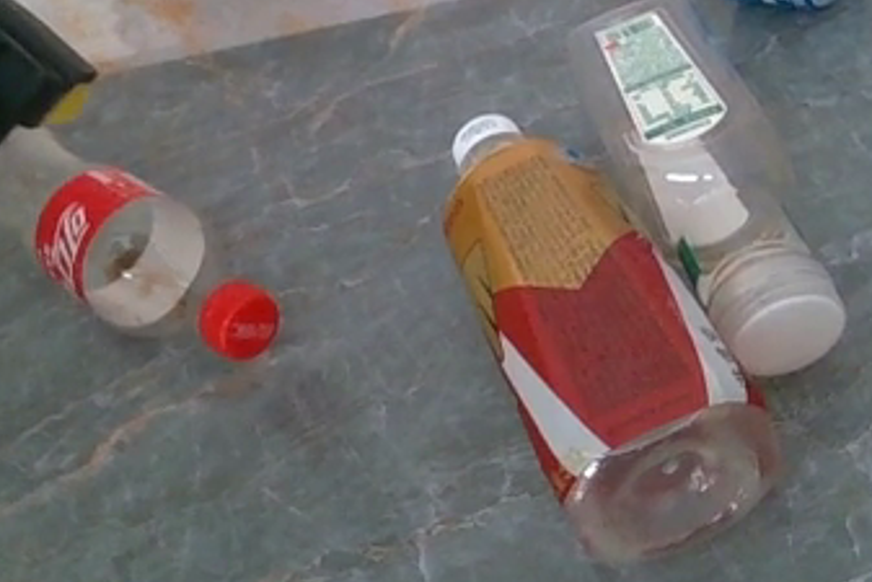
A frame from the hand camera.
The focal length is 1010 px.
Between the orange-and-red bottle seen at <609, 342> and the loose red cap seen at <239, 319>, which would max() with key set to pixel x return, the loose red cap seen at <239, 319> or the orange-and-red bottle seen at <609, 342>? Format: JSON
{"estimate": "the orange-and-red bottle"}
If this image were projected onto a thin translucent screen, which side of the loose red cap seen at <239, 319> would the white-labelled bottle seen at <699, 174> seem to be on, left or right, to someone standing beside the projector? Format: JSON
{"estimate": "right"}
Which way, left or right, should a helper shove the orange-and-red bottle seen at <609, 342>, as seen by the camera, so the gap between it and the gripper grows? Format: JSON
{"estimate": "right"}
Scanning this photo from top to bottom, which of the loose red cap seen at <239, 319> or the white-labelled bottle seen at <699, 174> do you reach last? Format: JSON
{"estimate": "the loose red cap"}
